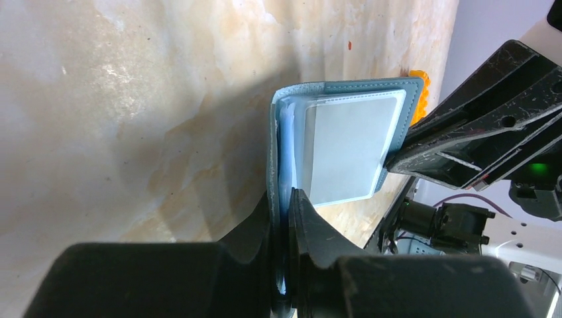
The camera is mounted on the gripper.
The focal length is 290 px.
Input: After a 92 millimetres push forward along its pointing axis, is the end effector still shy of the credit cards at pixel column 348, row 149?
Output: no
Input: Determine if the credit cards at pixel column 348, row 149 is positioned left of the end effector.
Output: no
